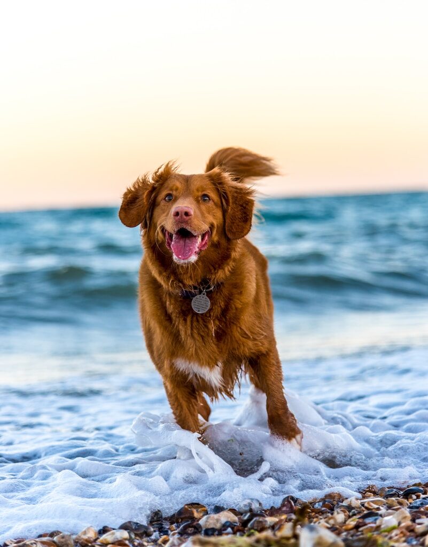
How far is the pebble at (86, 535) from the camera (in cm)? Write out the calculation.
Edge pixels: (76, 542), (94, 529)
Physical size ≈ 10.6 cm
Size in pixels = sqrt((94 - 76)^2 + (542 - 529)^2) = 22 px
Focal length ≈ 700 px
Distance = focal length * physical size / size in pixels = 700 * 10.6 / 22 = 337.3 cm
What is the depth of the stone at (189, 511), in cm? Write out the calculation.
Edge pixels: (173, 515), (208, 512)
Physical size ≈ 17.2 cm
Size in pixels = sqrt((208 - 173)^2 + (515 - 512)^2) = 35 px
Distance = focal length * physical size / size in pixels = 700 * 17.2 / 35 = 344.0 cm
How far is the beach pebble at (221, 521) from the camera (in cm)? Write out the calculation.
Edge pixels: (200, 525), (237, 516)
Physical size ≈ 17.7 cm
Size in pixels = sqrt((237 - 200)^2 + (525 - 516)^2) = 38 px
Distance = focal length * physical size / size in pixels = 700 * 17.7 / 38 = 326.1 cm
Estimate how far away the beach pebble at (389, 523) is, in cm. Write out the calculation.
Edge pixels: (380, 525), (398, 521)
Physical size ≈ 7.8 cm
Size in pixels = sqrt((398 - 380)^2 + (525 - 521)^2) = 18 px
Distance = focal length * physical size / size in pixels = 700 * 7.8 / 18 = 303.3 cm
